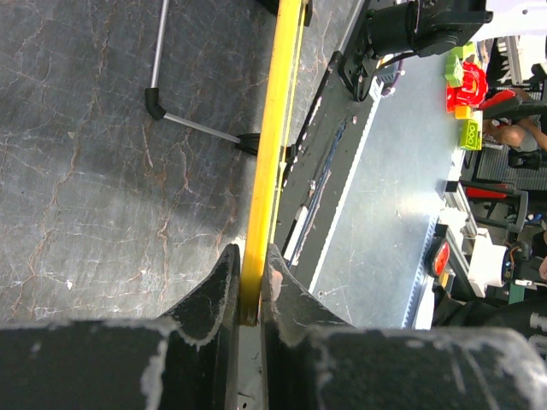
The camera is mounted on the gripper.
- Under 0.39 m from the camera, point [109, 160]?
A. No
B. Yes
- B
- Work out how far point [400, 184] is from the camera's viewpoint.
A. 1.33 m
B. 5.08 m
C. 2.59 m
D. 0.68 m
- D
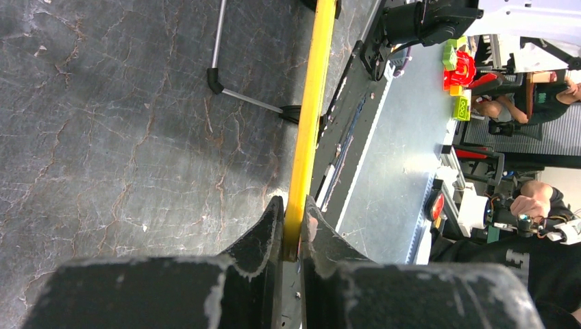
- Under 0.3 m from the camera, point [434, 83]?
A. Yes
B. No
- B
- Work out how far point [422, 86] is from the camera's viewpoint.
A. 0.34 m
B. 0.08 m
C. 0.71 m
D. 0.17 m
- C
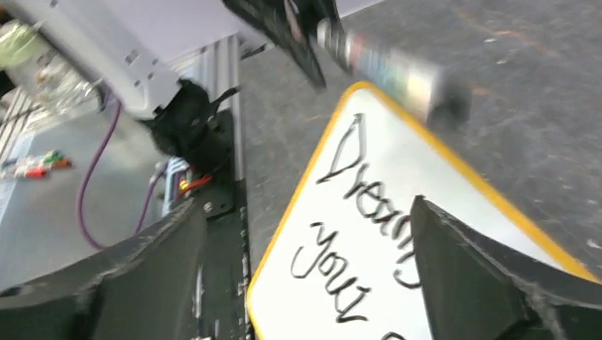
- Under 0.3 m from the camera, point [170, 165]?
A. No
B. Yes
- A
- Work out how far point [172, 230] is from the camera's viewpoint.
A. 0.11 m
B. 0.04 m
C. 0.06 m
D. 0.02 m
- A
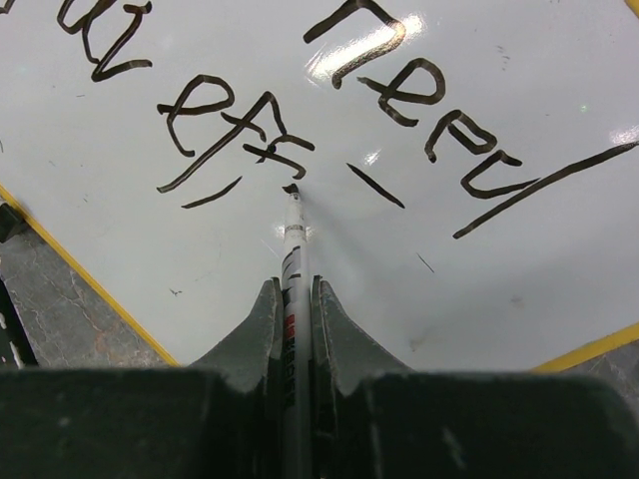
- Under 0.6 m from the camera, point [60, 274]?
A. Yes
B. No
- A
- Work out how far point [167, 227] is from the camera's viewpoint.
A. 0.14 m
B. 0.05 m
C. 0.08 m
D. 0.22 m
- D
